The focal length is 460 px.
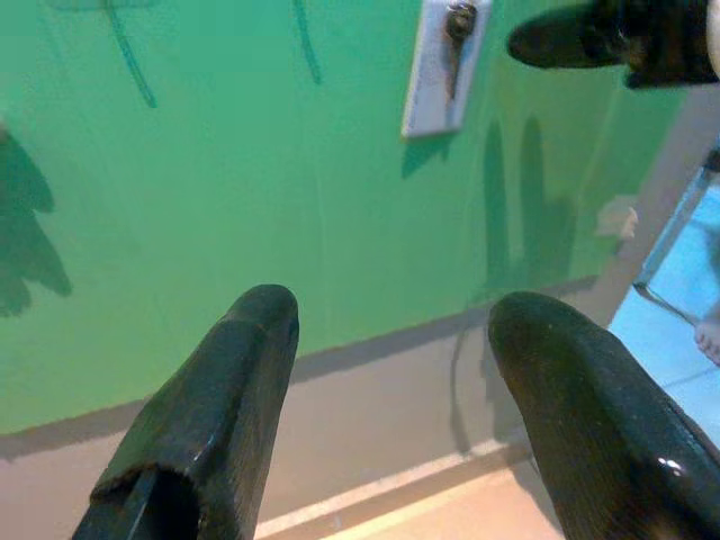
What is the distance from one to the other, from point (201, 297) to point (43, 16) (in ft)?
0.603

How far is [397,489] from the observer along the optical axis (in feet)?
2.346

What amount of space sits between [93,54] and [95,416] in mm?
288

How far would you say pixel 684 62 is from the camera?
0.187 metres

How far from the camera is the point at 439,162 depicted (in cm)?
32.7

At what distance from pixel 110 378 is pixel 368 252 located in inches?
8.56

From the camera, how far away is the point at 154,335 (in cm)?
33.1

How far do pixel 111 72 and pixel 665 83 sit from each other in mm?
261

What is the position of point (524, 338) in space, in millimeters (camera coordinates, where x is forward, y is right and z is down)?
(89, 31, 13)

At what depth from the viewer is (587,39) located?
20.9cm

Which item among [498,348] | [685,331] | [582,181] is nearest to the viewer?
[498,348]

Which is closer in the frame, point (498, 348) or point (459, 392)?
point (498, 348)

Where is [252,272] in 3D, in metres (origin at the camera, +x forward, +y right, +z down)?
(0.328, -0.081, 0.002)

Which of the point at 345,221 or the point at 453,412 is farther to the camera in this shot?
the point at 453,412

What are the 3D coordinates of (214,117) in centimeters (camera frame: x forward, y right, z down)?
(25.4, -8.4, -8.5)

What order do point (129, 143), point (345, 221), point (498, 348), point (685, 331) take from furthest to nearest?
point (685, 331) → point (345, 221) → point (129, 143) → point (498, 348)

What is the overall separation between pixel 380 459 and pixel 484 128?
503 millimetres

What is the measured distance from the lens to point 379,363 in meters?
0.469

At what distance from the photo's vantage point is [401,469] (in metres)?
0.692

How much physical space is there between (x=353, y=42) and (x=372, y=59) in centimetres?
1.5

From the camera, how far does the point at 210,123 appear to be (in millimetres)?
255

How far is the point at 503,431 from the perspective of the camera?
0.742 metres

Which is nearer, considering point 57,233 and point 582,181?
point 57,233
